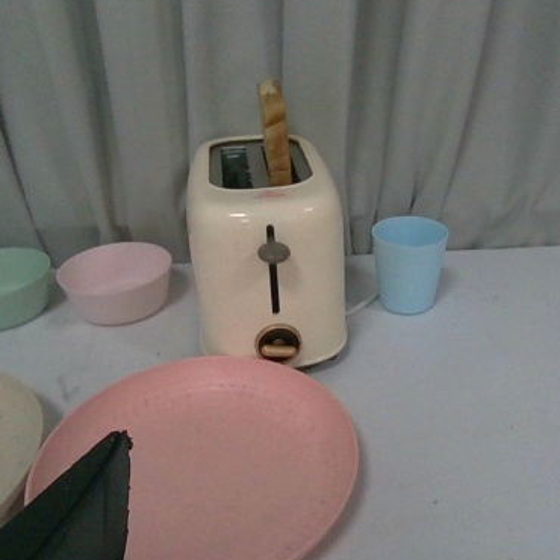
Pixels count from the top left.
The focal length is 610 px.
1. how far is the pink plate located at <244, 451> in front of gripper along the direction its pointing
(Unit: centimeters) Leave out the unit.
26.7
2. Could you work out how far sideways the hand must move to line up with the pink plate located at <244, 451>? (Unit: centimeters)
5.4 left
3. Relative to the claw's center line in the wrist camera, how far up or down is the pink plate located at <244, 451>? (Unit: centimeters)
26.4 down
